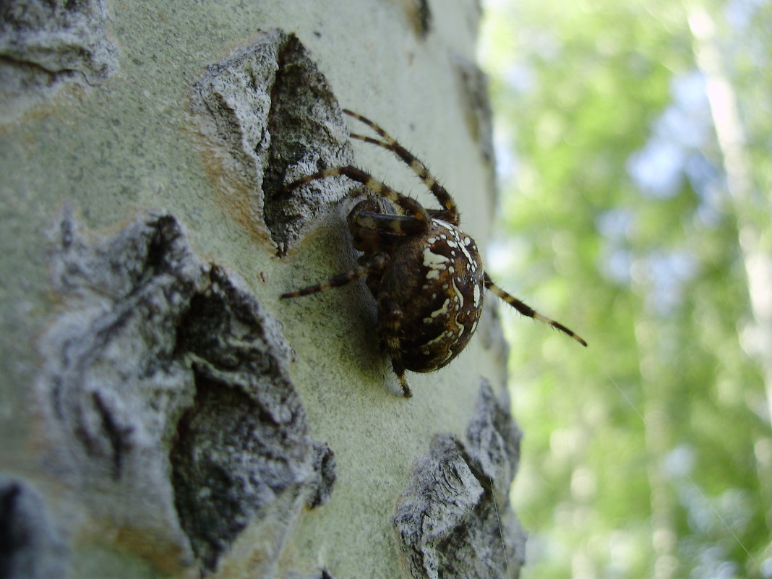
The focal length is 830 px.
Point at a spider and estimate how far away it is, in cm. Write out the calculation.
Position in the image: (416, 266)
Opposite edges: (344, 109), (460, 352)
Span in pixels = sqrt((460 - 344)^2 + (352 - 109)^2) = 269 px
Physical span ≈ 2.9 cm
Distance = focal length * physical span / span in pixels = 830 * 2.9 / 269 = 8.9 cm
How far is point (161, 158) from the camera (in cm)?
6.5
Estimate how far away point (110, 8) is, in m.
0.065
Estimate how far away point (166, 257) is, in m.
0.062
